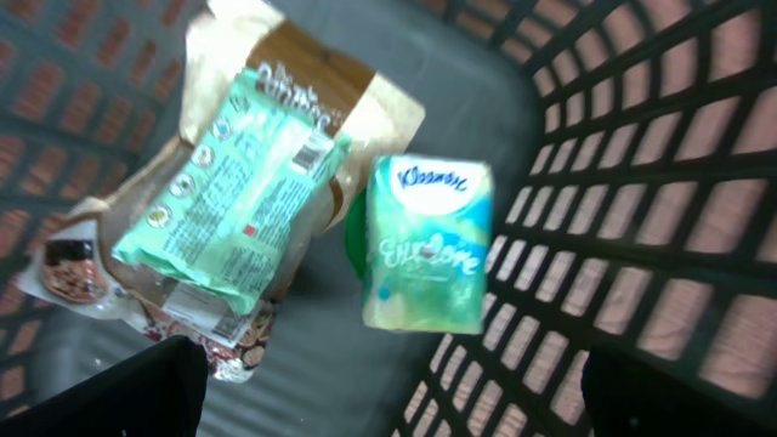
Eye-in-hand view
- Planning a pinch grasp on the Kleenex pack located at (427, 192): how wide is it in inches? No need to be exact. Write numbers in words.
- Two inches.
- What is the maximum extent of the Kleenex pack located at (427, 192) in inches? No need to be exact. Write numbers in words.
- Three inches.
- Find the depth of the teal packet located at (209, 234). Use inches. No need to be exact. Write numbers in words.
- Eight inches.
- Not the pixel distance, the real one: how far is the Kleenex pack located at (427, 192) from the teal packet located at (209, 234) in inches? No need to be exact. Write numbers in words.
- Five inches.
